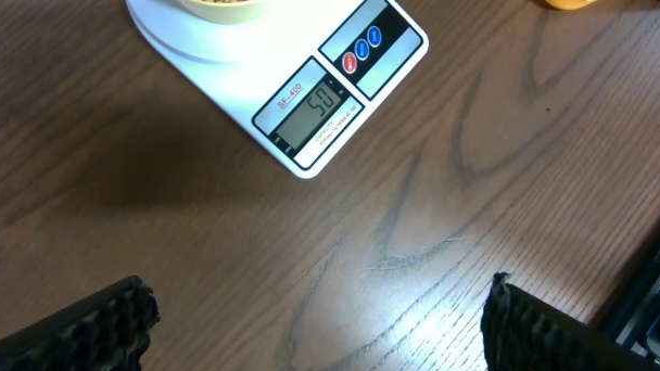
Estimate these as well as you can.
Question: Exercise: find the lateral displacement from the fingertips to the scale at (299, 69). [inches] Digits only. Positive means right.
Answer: -0.7

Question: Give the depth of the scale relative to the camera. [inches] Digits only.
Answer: 10.2

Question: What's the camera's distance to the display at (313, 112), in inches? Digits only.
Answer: 10.3

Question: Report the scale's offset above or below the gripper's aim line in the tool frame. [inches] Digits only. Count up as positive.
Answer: +1.2

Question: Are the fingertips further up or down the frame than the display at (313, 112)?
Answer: down

